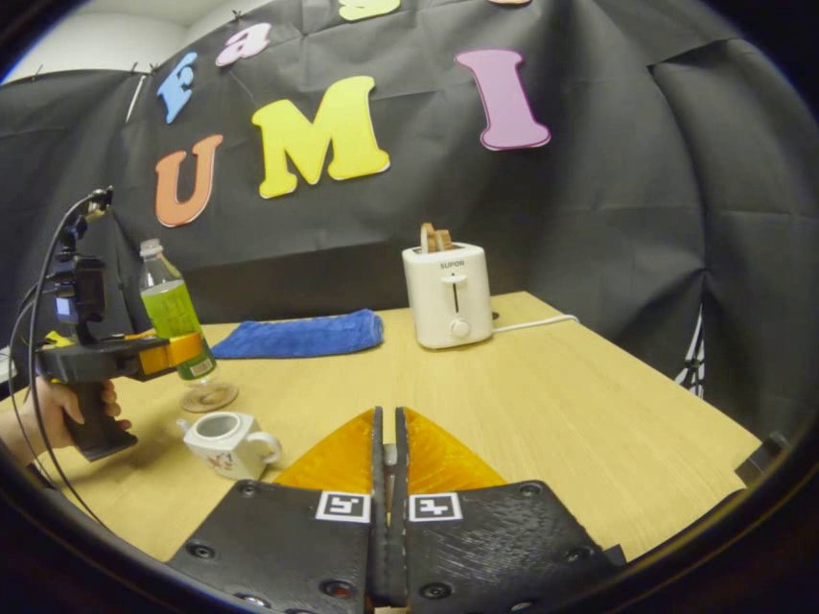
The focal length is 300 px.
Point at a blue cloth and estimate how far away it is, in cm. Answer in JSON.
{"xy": [316, 337], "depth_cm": 55.6}
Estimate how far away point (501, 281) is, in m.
0.676
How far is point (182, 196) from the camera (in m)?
0.768
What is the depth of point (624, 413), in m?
0.205
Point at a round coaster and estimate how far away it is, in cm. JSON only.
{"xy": [210, 396], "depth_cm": 34.7}
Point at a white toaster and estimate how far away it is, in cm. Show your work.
Position in the image: (444, 274)
Edge pixels: (408, 300), (488, 289)
Apparent size = sqrt((488 - 408)^2 + (300 - 289)^2) = 81 px
Real size ≈ 12.5 cm
Distance from the camera = focal length * real size / apparent size = 300 * 12.5 / 81 = 46.3 cm
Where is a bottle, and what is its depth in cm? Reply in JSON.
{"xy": [163, 286], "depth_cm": 27.2}
